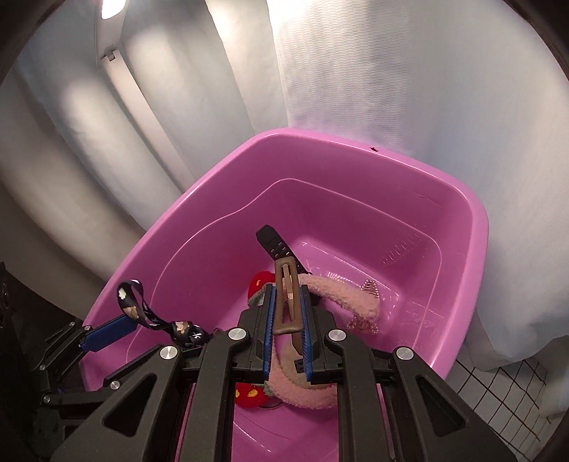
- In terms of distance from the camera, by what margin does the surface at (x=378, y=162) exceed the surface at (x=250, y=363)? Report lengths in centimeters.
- 10.5 centimeters
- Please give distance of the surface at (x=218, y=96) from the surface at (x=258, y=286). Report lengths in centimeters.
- 30.5 centimeters
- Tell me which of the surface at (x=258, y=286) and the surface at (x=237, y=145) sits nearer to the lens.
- the surface at (x=258, y=286)
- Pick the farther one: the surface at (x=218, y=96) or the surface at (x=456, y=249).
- the surface at (x=218, y=96)
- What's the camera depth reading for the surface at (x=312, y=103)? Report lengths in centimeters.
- 17.6 centimeters
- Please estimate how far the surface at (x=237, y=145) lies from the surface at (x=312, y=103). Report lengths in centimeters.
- 22.0 centimeters
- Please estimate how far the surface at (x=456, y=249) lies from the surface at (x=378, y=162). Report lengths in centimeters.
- 9.8 centimeters
